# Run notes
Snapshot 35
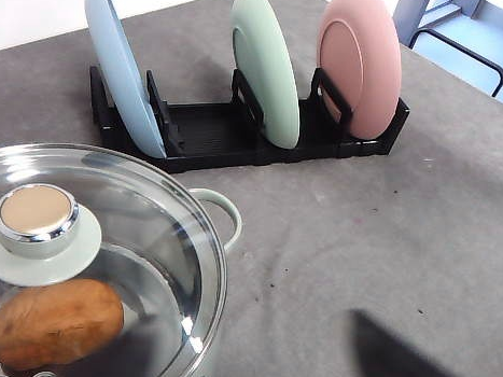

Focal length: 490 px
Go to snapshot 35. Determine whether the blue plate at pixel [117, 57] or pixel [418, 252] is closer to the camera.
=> The blue plate at pixel [117, 57].
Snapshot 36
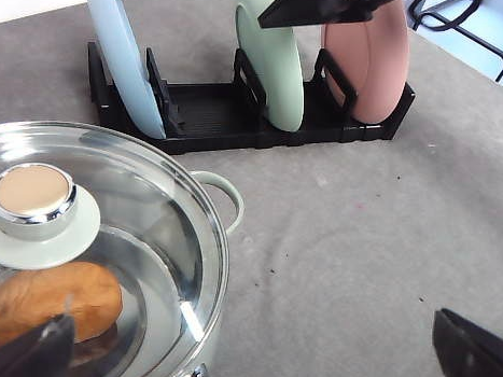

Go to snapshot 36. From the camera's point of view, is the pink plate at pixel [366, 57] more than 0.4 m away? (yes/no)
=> Yes.
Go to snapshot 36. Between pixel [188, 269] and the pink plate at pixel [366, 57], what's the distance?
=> 0.354 m.
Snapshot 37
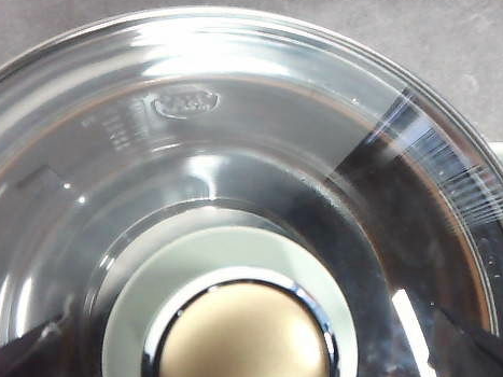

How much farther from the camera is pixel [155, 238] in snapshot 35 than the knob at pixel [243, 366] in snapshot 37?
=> 0.324 m.
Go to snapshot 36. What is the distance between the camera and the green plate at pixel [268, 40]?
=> 0.516 m.
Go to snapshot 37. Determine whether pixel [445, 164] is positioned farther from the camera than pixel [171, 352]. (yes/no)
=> Yes.
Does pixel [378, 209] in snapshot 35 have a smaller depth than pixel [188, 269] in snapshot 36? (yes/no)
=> No.
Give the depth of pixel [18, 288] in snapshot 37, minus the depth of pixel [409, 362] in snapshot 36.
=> -0.266 m.
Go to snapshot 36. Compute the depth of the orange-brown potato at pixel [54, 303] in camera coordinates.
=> 0.338 m.
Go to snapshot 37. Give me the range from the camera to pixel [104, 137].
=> 0.195 m.
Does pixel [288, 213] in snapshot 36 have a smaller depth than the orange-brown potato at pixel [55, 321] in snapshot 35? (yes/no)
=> No.
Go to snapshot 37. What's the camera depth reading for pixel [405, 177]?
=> 0.206 m.
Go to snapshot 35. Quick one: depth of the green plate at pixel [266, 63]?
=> 0.531 m.
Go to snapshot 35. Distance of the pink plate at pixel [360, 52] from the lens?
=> 0.594 m.
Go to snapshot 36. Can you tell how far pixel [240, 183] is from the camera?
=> 0.595 m.
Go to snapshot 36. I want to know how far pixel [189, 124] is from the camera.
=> 0.638 m.
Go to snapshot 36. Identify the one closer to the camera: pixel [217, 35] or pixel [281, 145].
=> Pixel [281, 145].
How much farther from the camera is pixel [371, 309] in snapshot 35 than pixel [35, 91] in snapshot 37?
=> 0.350 m.
